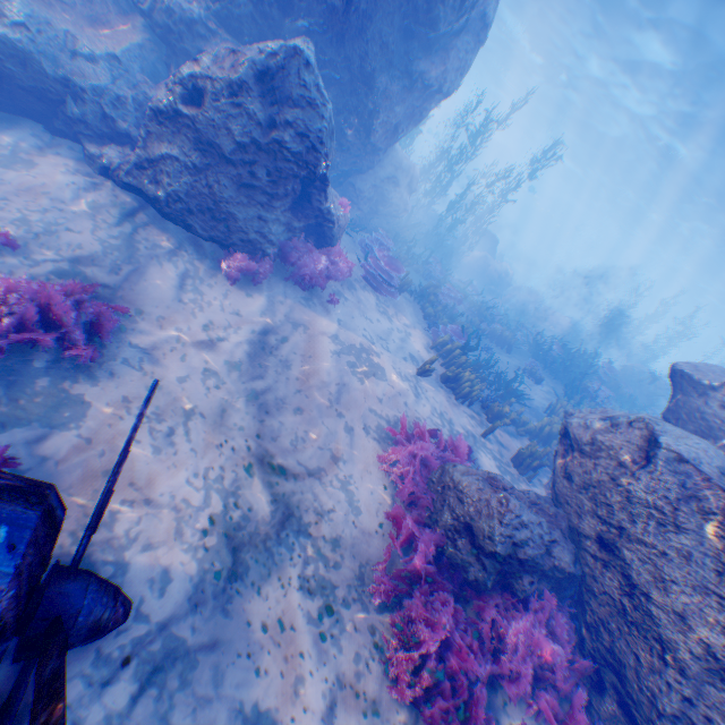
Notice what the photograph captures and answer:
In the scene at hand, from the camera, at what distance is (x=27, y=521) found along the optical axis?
2.24m

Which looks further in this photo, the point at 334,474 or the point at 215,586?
the point at 334,474

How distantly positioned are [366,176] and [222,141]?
724 cm

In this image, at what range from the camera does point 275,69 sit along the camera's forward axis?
567cm

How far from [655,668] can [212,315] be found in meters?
7.71

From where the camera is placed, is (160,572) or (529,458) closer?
(160,572)

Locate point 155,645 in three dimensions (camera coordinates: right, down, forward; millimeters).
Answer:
(-1880, 2571, 3297)

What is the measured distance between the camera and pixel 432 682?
4.00m

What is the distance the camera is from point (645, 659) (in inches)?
161

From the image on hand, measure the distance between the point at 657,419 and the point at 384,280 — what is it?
24.2ft

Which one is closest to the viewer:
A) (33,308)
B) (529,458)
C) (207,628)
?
(207,628)

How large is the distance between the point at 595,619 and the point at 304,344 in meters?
6.17

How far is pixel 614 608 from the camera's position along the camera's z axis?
451 cm

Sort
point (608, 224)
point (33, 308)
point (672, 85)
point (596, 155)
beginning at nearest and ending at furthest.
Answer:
point (33, 308) → point (672, 85) → point (596, 155) → point (608, 224)

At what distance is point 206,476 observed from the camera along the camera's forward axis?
4633mm

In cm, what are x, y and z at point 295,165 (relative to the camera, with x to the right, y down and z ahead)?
(-119, -347, 641)

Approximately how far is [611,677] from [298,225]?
29.7 ft

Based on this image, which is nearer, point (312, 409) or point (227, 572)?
point (227, 572)

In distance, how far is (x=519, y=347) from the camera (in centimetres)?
1627

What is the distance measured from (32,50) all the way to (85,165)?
1.75m

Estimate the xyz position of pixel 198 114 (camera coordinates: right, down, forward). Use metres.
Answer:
(-2.66, -4.03, 5.90)

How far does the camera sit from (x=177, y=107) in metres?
5.81

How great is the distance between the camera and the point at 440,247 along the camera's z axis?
2012 centimetres
